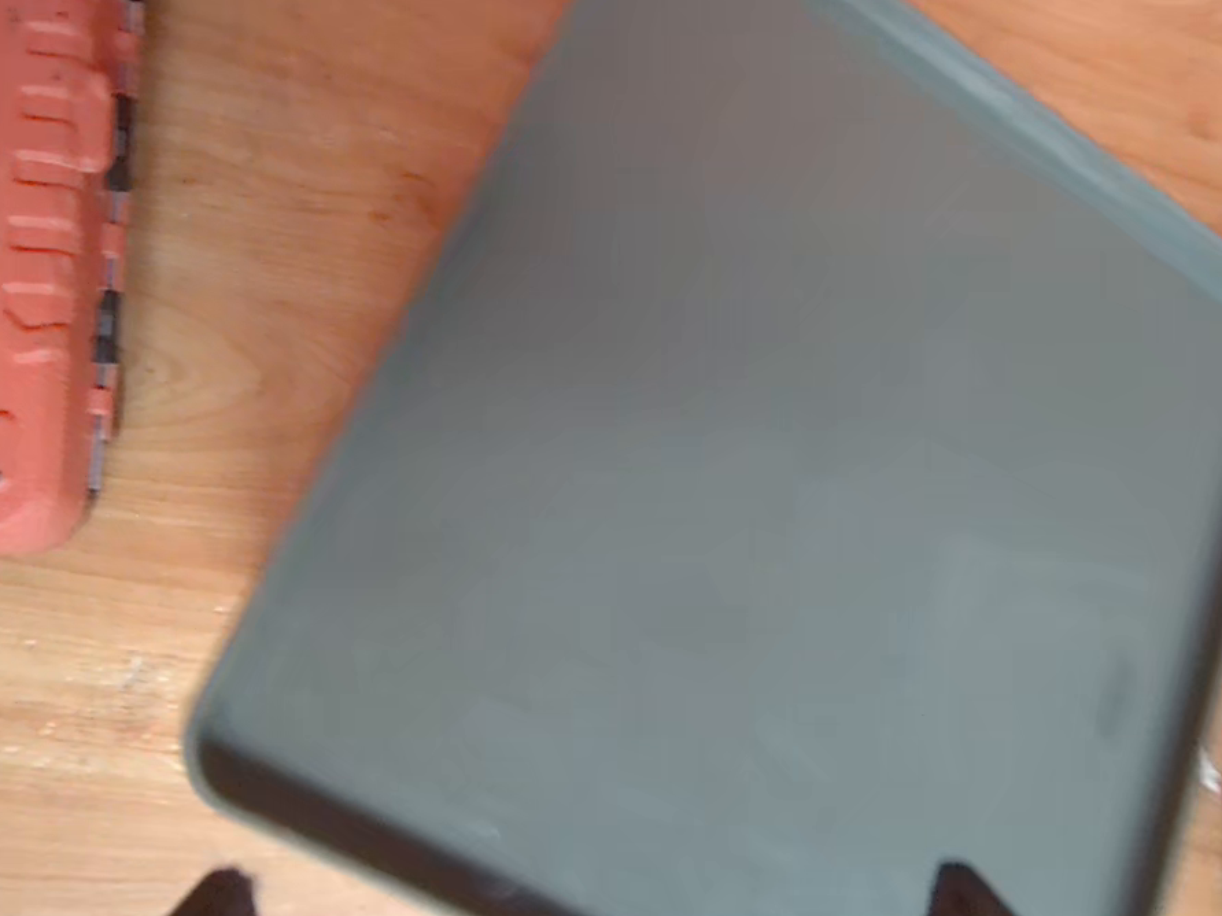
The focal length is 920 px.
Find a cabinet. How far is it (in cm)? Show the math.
Position in the image: (752, 451)
Edges: (409, 303), (1205, 735)
Span in the image = √((1205 - 409)² + (735 - 303)²) = 906 px
Physical span ≈ 20.3 cm
Depth = focal length × physical span / span in the image = 920 × 20.3 / 906 = 20.6 cm
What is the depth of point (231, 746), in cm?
15.8
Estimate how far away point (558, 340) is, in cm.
18.6
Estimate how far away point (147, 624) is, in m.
0.345
